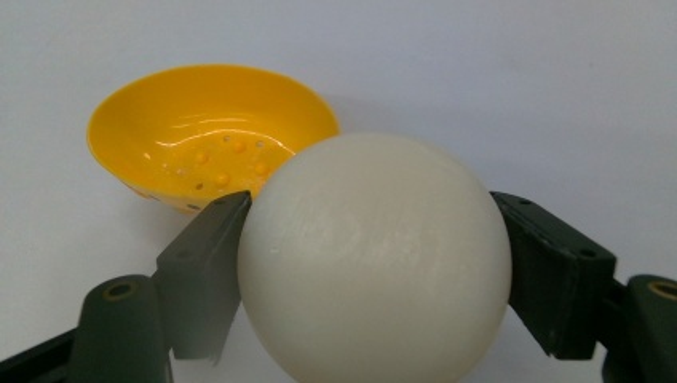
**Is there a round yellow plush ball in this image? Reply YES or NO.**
NO

**Guess how far the cream-white ball at (372, 259) is from the lens. (in m) Just the number.**
0.070

